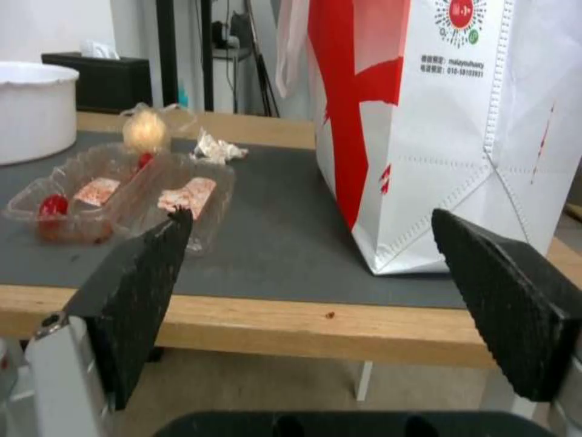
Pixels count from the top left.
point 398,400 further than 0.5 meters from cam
yes
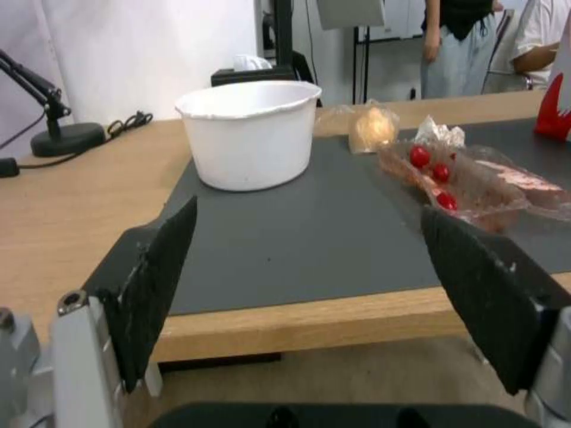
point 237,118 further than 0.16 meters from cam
yes
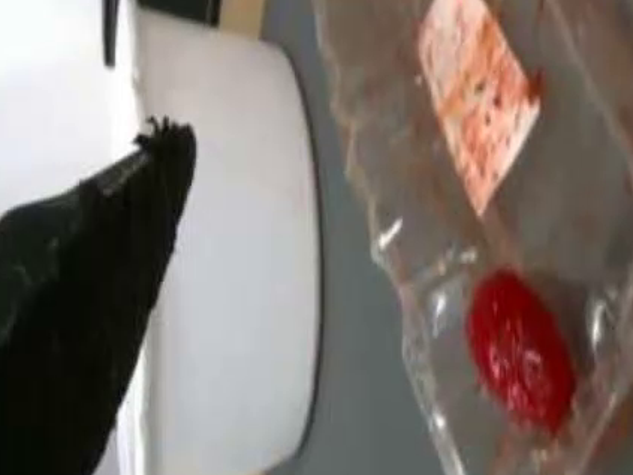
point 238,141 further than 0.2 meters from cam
yes
